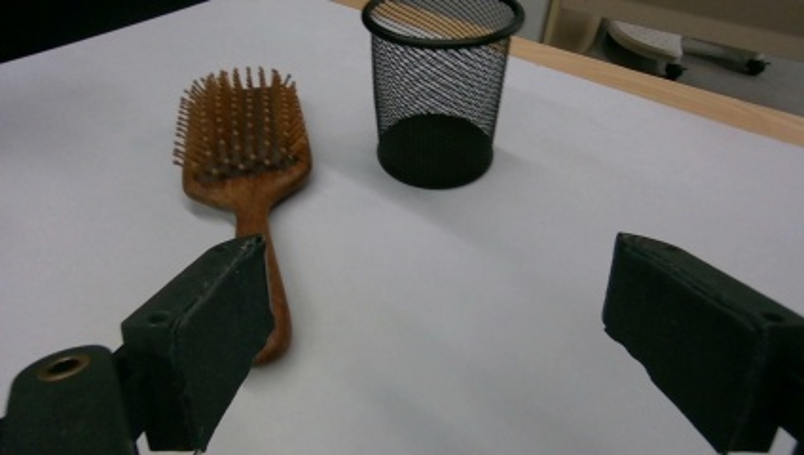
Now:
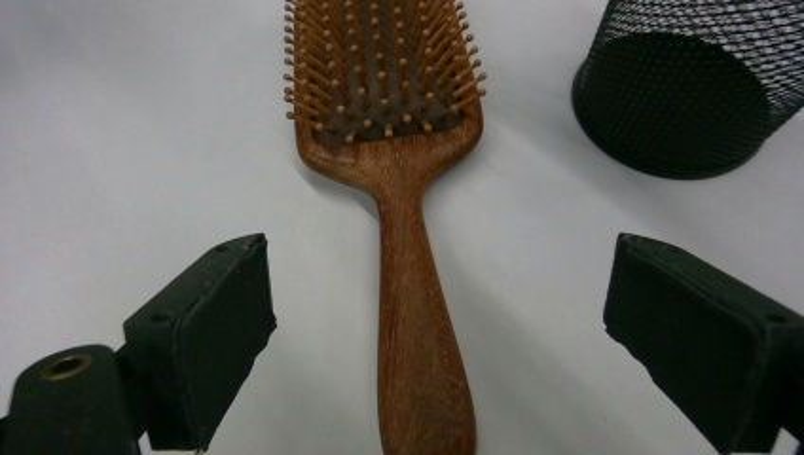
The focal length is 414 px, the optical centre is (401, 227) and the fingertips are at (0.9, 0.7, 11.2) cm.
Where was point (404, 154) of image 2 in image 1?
[256, 183]
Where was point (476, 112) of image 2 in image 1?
[307, 159]
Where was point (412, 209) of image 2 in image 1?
[260, 216]
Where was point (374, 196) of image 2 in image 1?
[234, 210]
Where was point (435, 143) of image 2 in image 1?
[277, 175]
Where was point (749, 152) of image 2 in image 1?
[483, 171]
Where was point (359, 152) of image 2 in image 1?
[224, 185]
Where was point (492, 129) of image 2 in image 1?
[323, 172]
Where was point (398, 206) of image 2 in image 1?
[249, 214]
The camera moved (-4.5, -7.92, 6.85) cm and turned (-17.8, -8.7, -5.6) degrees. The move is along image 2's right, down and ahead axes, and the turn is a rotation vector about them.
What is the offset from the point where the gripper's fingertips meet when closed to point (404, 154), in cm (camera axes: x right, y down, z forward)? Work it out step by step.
In image 1: (256, 183)
Lens distortion: small
With the camera's turn undone = (256, 183) rotated by (17.8, 8.7, 5.6) degrees = (326, 37)
Shift in y = 37 - 154 = -117 px
Pixels from centre = 37 - 227 = -190 px
Depth = (focal length * move down - pixels from centre * move ahead) / shift = (414 * (-7.92) - (-190) * 6.85) / (-117) = (-3278.88 - (-1301.5)) / (-117) = -1977.38 / (-117) = 16.9 cm
Right of the camera = (x - centre x) * depth / focal length = (404 - 401) * 16.9 / 414 = 0.1 cm
Down from the camera = (y - centre y) * depth / focal length = (154 - 227) * 16.9 / 414 = -3.0 cm
From the fingertips = (right, down, depth) - fingertips = (0.1, -3.0, 16.9) - (0.9, 0.7, 11.2) = (-0.8, -3.7, 5.7) cm
If I closed now, would that point be between the fingertips? no
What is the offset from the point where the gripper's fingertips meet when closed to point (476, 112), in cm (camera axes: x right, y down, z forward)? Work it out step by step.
In image 1: (307, 159)
Lens distortion: small
With the camera's turn undone = (307, 159) rotated by (17.8, 8.7, 5.6) degrees = (379, 11)
Shift in y = 11 - 112 = -101 px
Pixels from centre = 11 - 227 = -216 px
Depth = (focal length * move down - pixels from centre * move ahead) / shift = (414 * (-7.92) - (-216) * 6.85) / (-101) = (-3278.88 - (-1479.6)) / (-101) = -1799.28 / (-101) = 17.8 cm
Right of the camera = (x - centre x) * depth / focal length = (476 - 401) * 17.8 / 414 = 3.2 cm
Down from the camera = (y - centre y) * depth / focal length = (112 - 227) * 17.8 / 414 = -4.9 cm
From the fingertips = (right, down, depth) - fingertips = (3.2, -4.9, 17.8) - (0.9, 0.7, 11.2) = (2.3, -5.6, 6.6) cm
If I closed now, would that point be between the fingertips? no
